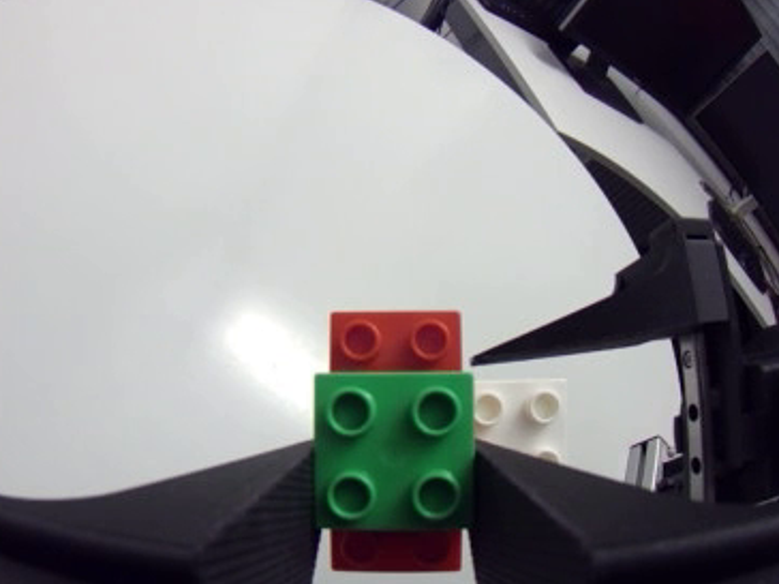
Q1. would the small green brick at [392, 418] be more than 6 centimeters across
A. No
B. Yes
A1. A

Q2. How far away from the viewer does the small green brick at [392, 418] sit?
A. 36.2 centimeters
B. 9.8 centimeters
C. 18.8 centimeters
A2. B

